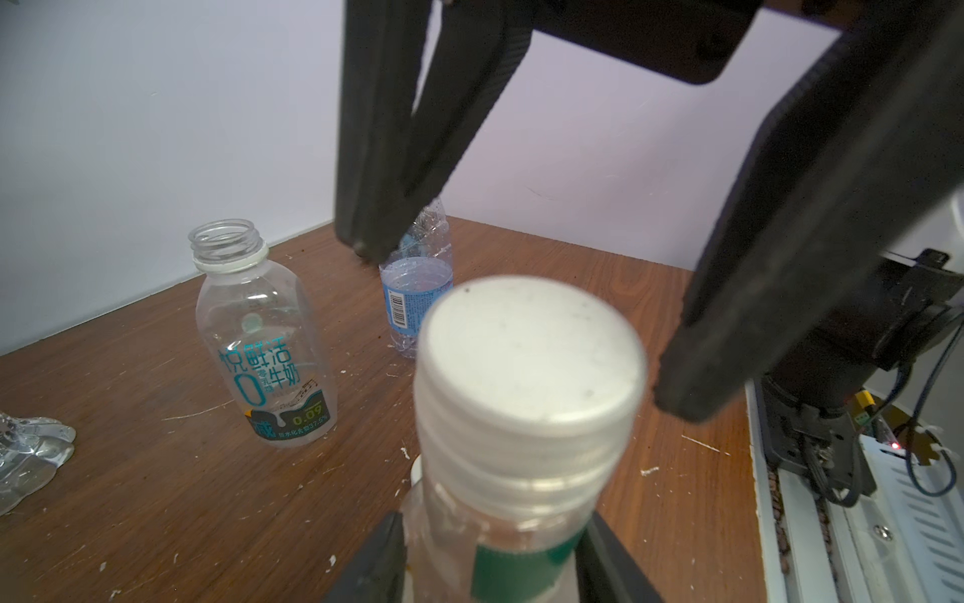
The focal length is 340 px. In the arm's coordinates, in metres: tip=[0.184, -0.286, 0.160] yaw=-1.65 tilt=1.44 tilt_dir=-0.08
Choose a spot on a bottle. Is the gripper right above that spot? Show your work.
Bottle: at (256, 323)
Spot straight below the gripper: below the image
Gap right in the image ~ -0.146 m
Gap up in the image ~ 0.132 m
Image right, in the arm's axes = (cos(yaw), sin(yaw)) = (cos(-1.65), sin(-1.65)) = (-0.079, -0.997)
Image up, in the arm's axes = (-sin(yaw), cos(yaw)) = (0.997, -0.079)
Move = gap right * image right + gap up * image up = -0.146 * (-0.079, -0.997) + 0.132 * (0.997, -0.079) = (0.143, 0.135) m
New position = tip + move = (0.184, -0.286) + (0.143, 0.135) = (0.327, -0.151) m
Distance to move = sqrt(0.143**2 + 0.135**2) = 0.197 m
Lined up (within 0.02 m)? 0.197 >= 0.02, so no
